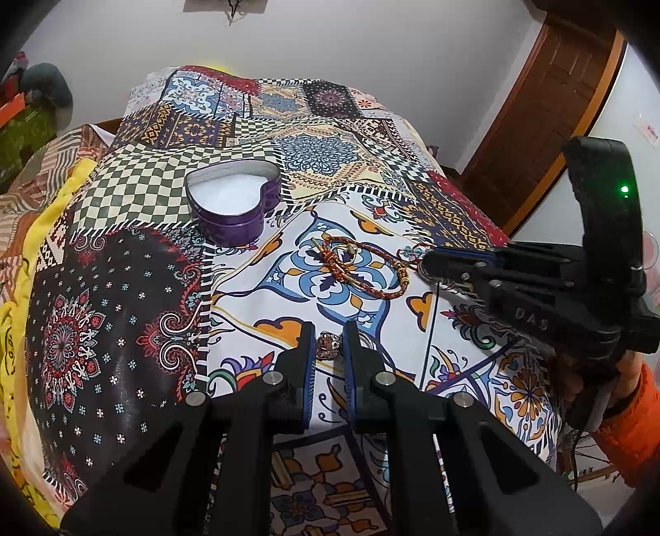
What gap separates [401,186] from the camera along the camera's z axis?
317 millimetres

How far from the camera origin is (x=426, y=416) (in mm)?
60

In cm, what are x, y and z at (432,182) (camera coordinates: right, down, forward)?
(17.5, -14.2, 39.2)

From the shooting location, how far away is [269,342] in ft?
0.41

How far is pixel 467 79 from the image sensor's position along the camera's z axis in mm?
1263

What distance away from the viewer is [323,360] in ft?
0.39

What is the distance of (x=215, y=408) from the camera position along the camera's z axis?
0.07 m

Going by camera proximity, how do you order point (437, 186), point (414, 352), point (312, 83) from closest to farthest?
1. point (414, 352)
2. point (437, 186)
3. point (312, 83)

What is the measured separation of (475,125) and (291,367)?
2334mm

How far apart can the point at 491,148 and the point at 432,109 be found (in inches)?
23.11

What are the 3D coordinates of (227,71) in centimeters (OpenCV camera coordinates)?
(-53.6, -100.3, 94.5)

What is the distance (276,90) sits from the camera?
622 mm

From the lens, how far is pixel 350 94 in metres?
0.66

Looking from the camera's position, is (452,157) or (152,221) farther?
(452,157)

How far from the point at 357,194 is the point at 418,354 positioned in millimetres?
177

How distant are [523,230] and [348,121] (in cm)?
103.0

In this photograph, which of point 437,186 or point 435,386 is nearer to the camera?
point 435,386
